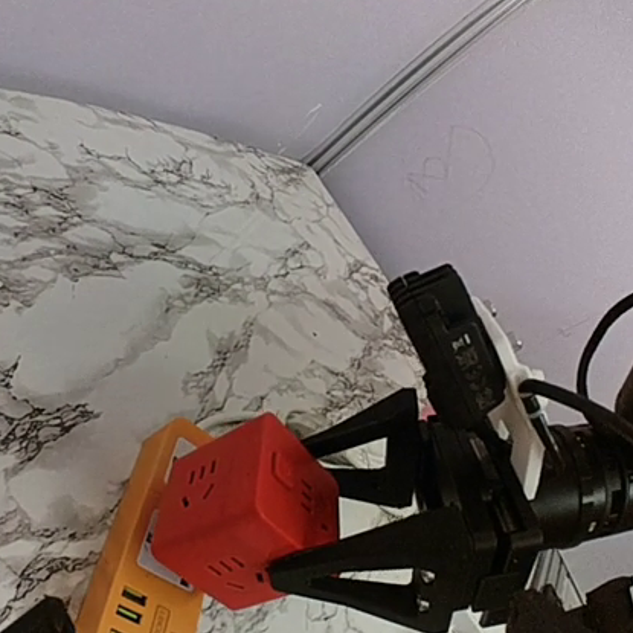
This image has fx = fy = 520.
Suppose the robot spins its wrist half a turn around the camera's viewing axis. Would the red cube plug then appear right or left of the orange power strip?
left

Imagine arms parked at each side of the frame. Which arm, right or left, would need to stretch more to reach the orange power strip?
right

